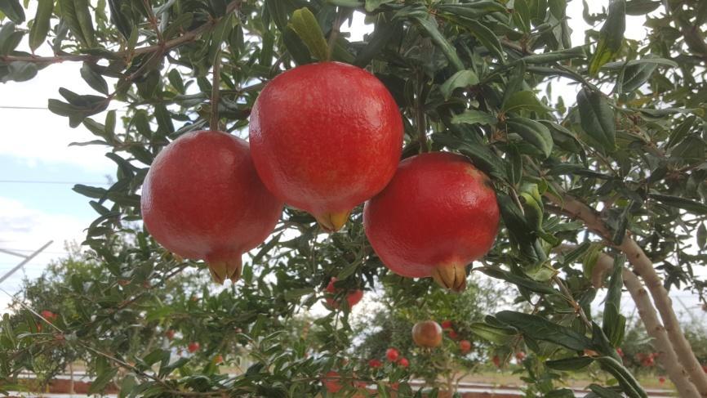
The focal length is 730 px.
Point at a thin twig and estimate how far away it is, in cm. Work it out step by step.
Pixel: (215, 91)
Opposite edges: (214, 131), (219, 48)
Apparent span = sqrt((219 - 214)**2 + (131 - 48)**2) = 83 px
Actual span ~ 5.1 cm
Depth = focal length * actual span / apparent span = 730 * 5.1 / 83 = 44.9 cm
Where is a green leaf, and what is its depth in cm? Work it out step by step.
Pixel: (544, 330)
Opposite edges: (496, 314), (591, 346)
Apparent span = sqrt((591 - 496)**2 + (346 - 314)**2) = 100 px
Actual span ~ 5.5 cm
Depth = focal length * actual span / apparent span = 730 * 5.5 / 100 = 40.1 cm
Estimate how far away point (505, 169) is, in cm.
40.5
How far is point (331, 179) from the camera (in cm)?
37.2
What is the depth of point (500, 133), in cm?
41.6
